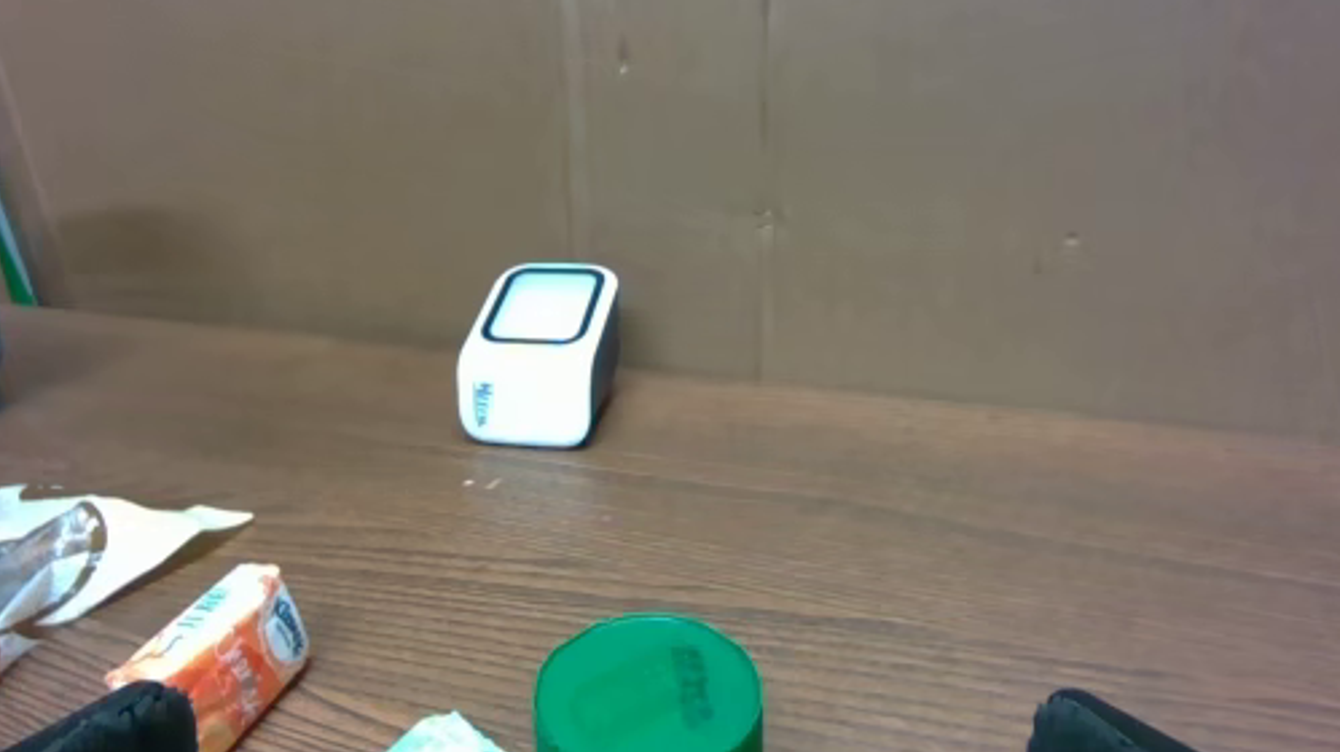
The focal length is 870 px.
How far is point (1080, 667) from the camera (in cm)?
35.8
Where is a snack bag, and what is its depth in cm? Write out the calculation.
Location: (226, 653)
Opposite edges: (182, 616), (267, 705)
Span in the image = √((267 − 182)² + (705 − 616)²) = 123 px
Actual span ≈ 5.1 cm
Distance from the camera = focal length × actual span ÷ span in the image = 870 × 5.1 ÷ 123 = 36.1 cm
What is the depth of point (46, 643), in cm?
40.7
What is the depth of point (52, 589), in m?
0.418
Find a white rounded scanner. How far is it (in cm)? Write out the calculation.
Location: (535, 369)
Opposite edges: (460, 355), (616, 355)
Span in the image = 616 − 460 = 156 px
Actual span ≈ 10.1 cm
Distance from the camera = focal length × actual span ÷ span in the image = 870 × 10.1 ÷ 156 = 56.3 cm
